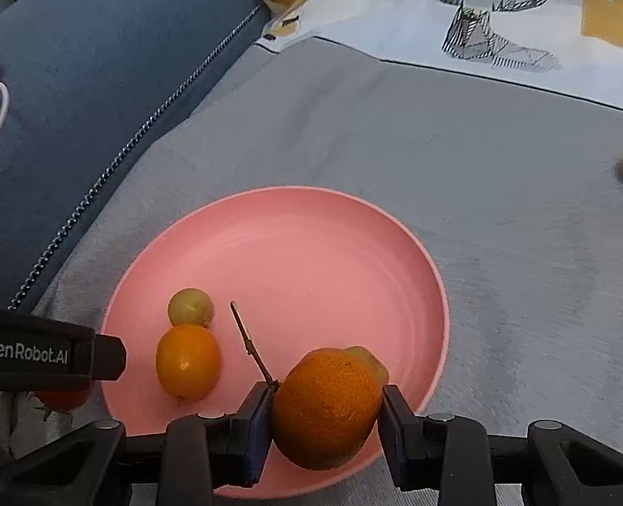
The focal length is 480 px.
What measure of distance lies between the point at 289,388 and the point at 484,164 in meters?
0.281

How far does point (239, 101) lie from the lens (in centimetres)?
41.2

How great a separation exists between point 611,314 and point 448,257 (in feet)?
0.365

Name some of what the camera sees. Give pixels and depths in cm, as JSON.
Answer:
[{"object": "orange mandarin", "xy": [326, 408], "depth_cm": 11.9}]

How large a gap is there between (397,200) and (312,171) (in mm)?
71

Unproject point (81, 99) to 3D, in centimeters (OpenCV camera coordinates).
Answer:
(-17.0, -11.5, 31.5)

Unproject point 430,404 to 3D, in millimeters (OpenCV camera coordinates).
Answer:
(62, 79, 238)

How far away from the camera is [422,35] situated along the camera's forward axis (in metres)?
0.475

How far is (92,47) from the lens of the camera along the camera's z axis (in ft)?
1.061

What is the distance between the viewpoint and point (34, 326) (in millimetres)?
98

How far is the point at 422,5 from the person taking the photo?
1.665 feet

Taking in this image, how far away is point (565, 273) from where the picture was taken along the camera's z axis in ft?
0.906

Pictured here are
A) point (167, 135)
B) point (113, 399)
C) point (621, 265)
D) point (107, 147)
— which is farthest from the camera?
point (167, 135)

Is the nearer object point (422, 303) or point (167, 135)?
point (422, 303)

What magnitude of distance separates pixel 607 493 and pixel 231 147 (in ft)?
1.189

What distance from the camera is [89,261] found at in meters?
0.300

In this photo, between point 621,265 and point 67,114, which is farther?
point 67,114

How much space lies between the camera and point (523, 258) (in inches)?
11.38
